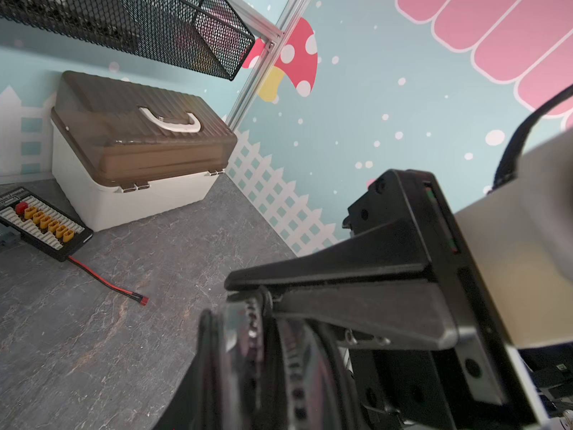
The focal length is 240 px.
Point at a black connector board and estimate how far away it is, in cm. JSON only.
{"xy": [58, 235], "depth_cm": 41.3}
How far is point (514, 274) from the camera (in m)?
0.086
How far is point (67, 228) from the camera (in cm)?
42.4
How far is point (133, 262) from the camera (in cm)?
47.6
